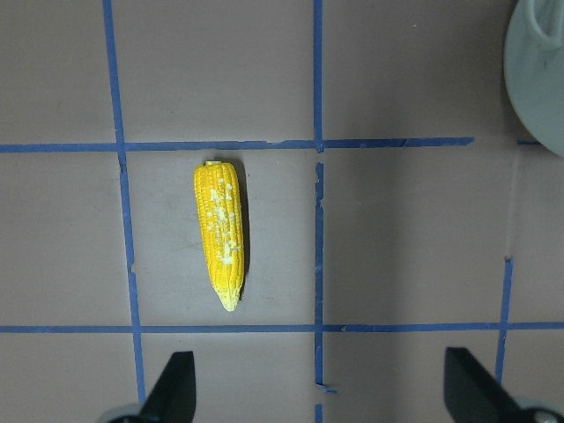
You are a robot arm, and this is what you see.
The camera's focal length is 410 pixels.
<question>From fingertips to the corn near (220, 233), what's the distance? Roughly is fine. Don't use digits.</question>
<answer>Three hundred sixteen millimetres.</answer>
